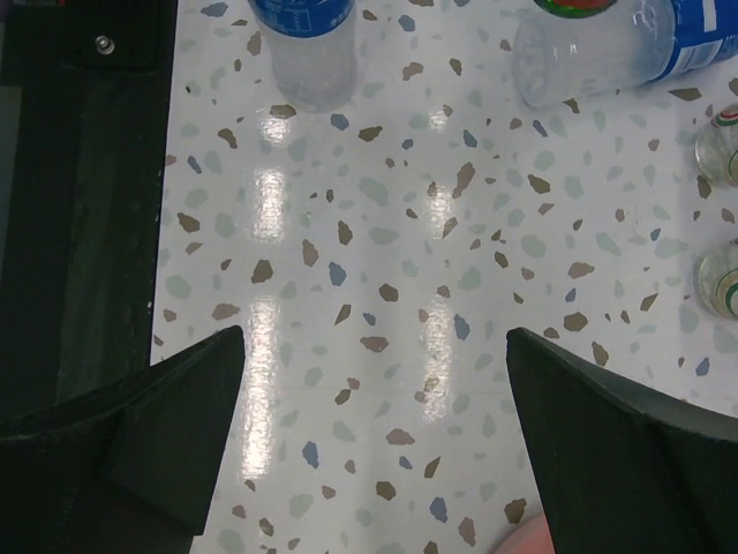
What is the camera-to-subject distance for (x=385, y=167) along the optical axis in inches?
13.99

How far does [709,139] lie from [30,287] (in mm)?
521

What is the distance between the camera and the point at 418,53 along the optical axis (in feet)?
1.196

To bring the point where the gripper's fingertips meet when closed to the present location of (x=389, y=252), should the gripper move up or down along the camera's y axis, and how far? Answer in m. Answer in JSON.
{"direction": "up", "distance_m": 0.042}

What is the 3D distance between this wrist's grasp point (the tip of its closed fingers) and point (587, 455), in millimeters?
75

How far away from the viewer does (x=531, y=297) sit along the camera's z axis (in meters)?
0.349

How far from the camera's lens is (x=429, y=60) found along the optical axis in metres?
0.364

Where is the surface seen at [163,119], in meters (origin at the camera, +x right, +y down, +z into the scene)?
(-0.168, -0.129, 0.352)

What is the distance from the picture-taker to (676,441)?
0.209 ft

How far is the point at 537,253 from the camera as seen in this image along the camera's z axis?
1.155 ft

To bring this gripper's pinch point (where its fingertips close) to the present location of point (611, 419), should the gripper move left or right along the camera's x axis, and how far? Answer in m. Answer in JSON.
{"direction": "right", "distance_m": 0.044}

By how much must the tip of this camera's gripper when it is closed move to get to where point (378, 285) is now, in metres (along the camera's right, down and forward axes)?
(0.002, -0.017, 0.197)

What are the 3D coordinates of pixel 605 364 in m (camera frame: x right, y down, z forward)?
(0.175, 0.061, 0.345)

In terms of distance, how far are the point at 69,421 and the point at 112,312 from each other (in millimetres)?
301

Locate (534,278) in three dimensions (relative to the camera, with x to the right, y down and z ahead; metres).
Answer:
(0.121, -0.004, 0.350)

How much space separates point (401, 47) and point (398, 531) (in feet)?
1.227

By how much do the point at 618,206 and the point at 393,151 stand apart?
7.21 inches

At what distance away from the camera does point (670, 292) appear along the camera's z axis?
1.153 ft

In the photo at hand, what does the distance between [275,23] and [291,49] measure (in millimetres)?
22

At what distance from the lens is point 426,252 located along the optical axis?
1.148 ft

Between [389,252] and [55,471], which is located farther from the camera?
[389,252]

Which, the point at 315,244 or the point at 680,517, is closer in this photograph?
the point at 680,517

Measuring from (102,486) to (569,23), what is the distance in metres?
0.367

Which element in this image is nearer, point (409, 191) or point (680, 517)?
point (680, 517)

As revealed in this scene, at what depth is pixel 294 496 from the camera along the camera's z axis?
331 mm
